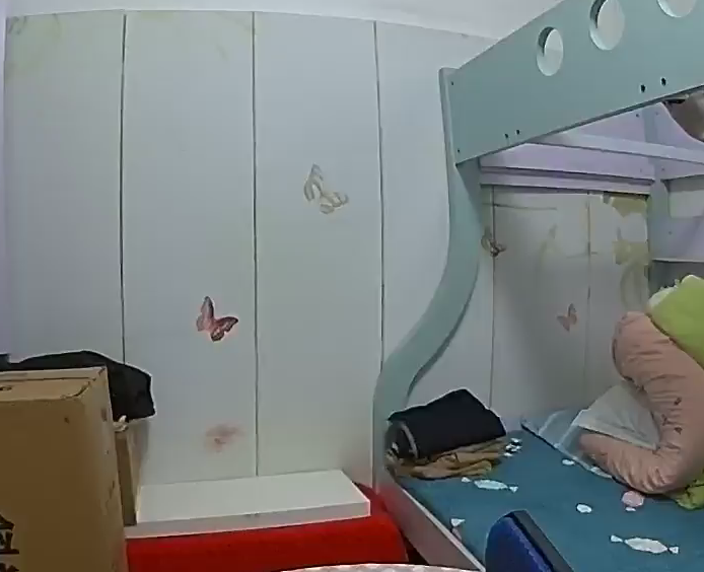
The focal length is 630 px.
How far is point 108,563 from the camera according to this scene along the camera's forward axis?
3.477ft

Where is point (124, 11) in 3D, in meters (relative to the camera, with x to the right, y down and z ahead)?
(-0.656, -0.855, 1.683)

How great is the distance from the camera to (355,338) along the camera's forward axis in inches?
75.36

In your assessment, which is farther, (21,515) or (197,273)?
(197,273)

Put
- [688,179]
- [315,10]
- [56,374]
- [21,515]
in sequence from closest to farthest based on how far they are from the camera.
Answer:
[21,515] → [56,374] → [315,10] → [688,179]

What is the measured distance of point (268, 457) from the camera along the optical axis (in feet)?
6.039

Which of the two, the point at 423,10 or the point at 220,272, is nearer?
the point at 220,272

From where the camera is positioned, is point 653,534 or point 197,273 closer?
point 653,534

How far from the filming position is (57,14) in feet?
5.314

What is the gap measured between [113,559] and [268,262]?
985mm

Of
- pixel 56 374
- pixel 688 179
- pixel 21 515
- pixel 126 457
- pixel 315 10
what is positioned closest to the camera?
pixel 21 515

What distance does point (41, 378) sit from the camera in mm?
1179

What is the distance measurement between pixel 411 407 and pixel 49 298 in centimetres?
116.0

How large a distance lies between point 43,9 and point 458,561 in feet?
6.295

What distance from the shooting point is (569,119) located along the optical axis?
1.344 metres

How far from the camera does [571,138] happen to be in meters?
1.646

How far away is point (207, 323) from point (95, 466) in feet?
2.493

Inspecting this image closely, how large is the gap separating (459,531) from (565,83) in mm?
1060

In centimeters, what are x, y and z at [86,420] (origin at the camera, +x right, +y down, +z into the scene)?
(-47.0, 23.8, 102.2)

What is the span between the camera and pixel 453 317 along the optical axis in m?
1.976

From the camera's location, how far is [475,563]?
124.8 cm

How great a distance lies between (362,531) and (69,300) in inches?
41.13

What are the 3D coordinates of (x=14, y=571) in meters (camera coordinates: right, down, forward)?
(-0.635, 0.550, 0.979)
